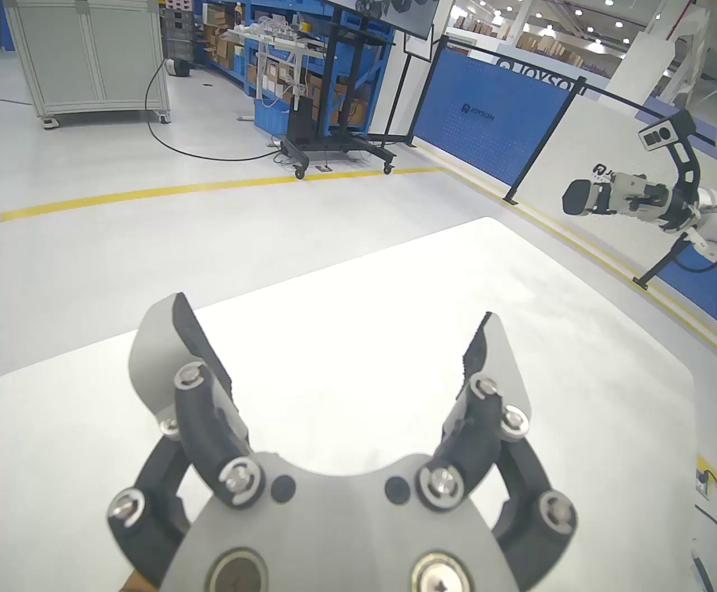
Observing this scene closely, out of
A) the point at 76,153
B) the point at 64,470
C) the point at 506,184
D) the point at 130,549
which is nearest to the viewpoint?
the point at 130,549

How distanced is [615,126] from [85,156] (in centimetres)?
404.8

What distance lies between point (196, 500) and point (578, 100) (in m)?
3.499

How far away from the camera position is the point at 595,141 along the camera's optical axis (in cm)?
216.0

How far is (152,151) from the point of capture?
1.885 meters

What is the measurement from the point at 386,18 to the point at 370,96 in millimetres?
881

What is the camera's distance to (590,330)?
50.2cm

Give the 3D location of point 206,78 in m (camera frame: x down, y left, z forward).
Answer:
(-3.365, 2.063, 3.848)

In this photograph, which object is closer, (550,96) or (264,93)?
(550,96)

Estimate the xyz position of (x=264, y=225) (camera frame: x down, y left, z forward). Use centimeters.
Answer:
(-43.4, 45.3, 154.3)

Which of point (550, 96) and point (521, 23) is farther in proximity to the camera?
point (521, 23)

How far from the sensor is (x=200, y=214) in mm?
1477

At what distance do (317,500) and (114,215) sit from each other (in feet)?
5.855

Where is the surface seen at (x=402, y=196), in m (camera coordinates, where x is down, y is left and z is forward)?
(-0.891, -0.512, 2.275)

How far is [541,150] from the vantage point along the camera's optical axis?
8.201ft

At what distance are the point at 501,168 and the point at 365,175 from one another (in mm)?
1608

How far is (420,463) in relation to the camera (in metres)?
0.060

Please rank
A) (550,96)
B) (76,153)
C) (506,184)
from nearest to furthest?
(76,153) < (550,96) < (506,184)

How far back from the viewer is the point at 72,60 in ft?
5.478

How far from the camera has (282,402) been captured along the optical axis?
0.876 ft

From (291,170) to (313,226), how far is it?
2.672 feet

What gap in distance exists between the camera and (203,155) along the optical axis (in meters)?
2.001

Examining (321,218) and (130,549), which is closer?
(130,549)
